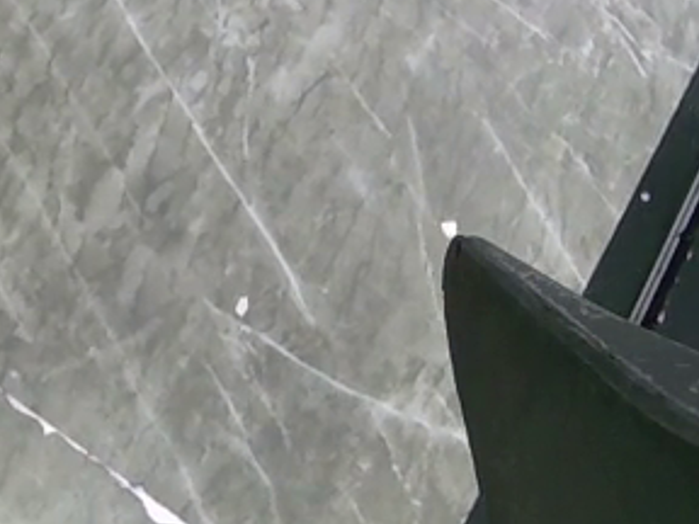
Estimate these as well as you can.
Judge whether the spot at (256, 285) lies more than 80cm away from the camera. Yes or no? No.
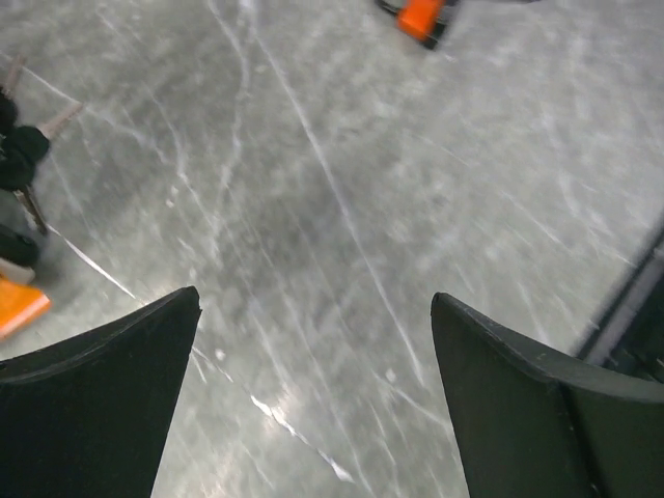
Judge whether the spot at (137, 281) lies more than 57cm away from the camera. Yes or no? No.
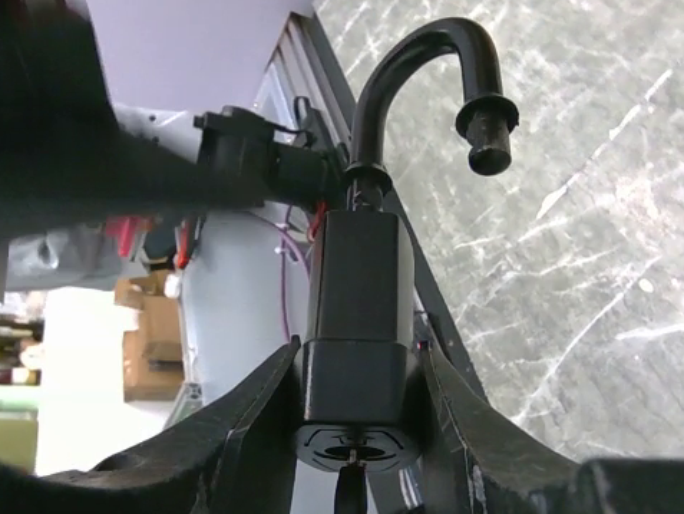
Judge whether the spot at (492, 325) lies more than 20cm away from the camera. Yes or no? Yes.
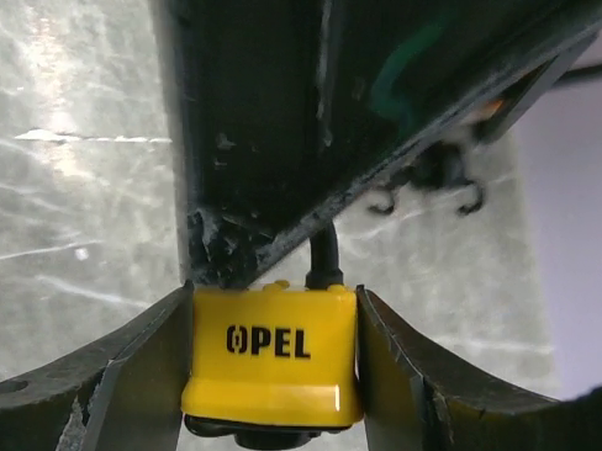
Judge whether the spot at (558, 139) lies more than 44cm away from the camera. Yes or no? Yes.
